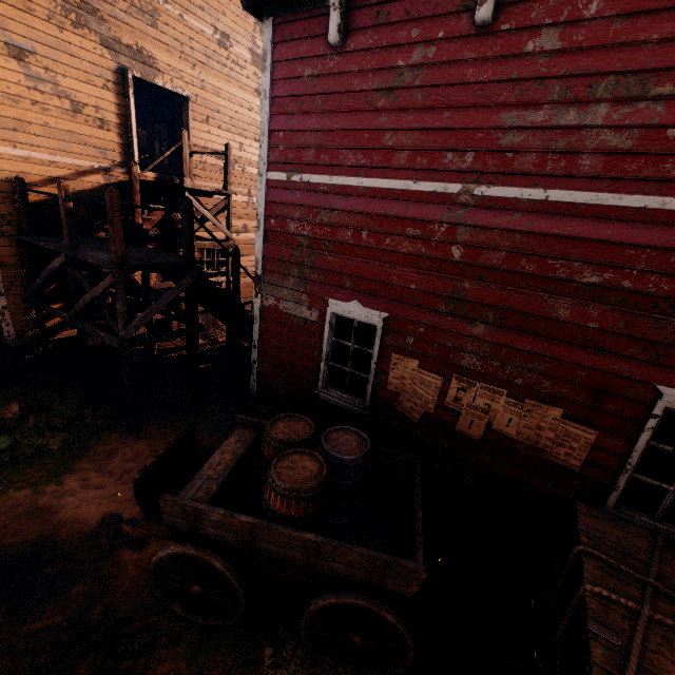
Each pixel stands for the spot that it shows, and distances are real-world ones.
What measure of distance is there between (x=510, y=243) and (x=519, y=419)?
6.92 feet

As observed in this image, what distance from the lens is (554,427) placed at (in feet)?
13.0

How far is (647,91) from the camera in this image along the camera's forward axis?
2973 millimetres

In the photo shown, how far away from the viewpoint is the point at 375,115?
423 cm

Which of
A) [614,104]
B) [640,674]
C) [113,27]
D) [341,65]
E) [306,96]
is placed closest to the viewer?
[640,674]

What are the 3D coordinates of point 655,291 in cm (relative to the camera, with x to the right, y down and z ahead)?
(306, -44, 325)

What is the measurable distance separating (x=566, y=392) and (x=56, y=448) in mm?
8182

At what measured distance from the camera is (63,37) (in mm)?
7113

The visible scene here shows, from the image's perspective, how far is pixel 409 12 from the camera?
3.78m

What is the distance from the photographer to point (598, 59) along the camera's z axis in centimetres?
309

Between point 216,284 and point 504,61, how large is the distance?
248 inches

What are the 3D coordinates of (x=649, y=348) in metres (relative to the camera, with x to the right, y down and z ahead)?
(3.12, 0.11, 3.38)

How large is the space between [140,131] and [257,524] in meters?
18.7

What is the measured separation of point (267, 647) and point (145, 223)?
816cm

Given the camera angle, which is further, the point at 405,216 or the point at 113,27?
the point at 113,27

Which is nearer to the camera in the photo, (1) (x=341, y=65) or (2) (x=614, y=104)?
(2) (x=614, y=104)

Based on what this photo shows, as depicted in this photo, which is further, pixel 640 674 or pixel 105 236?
pixel 105 236

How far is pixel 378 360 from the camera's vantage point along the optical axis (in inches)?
198

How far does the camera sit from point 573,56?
317cm

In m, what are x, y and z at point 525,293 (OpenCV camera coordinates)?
(2.13, -0.49, 3.82)

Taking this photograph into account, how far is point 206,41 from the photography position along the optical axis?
9.61 meters

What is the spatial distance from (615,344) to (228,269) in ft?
30.3

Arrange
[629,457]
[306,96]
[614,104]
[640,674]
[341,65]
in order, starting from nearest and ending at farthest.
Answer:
1. [640,674]
2. [614,104]
3. [629,457]
4. [341,65]
5. [306,96]
